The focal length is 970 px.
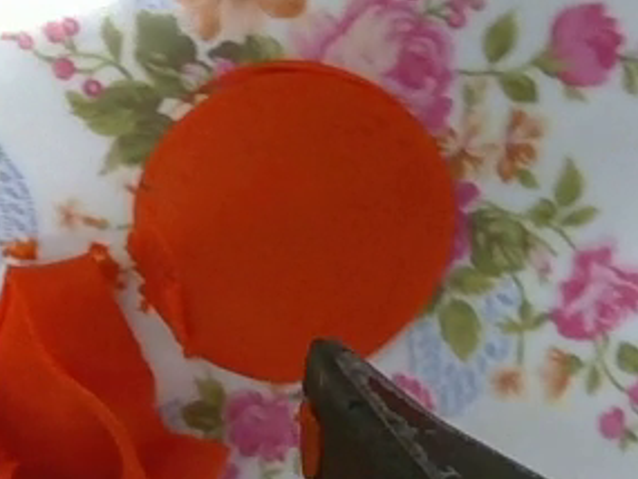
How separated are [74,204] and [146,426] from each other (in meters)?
0.048

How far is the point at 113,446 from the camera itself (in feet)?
0.605

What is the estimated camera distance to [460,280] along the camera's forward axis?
8.01 inches

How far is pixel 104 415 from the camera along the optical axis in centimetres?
18.2

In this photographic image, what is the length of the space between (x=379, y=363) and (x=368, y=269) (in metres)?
0.022

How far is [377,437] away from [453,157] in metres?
0.101

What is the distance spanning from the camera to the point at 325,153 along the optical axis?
0.633ft

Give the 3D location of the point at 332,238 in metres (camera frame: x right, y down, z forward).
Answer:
(0.002, 0.000, 0.196)

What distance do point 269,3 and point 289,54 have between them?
0.011 metres

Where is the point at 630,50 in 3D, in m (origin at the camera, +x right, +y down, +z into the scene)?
(0.058, -0.036, 0.196)

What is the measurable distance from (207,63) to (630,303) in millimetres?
98

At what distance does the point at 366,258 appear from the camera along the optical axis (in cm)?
19.7

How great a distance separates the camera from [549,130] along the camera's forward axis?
198 mm

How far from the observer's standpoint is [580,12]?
193 mm

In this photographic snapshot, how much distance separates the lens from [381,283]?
0.652 feet

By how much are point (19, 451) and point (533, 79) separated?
0.411 feet

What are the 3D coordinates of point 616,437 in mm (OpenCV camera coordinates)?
(61, 41, 214)

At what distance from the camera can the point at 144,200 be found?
0.192 m
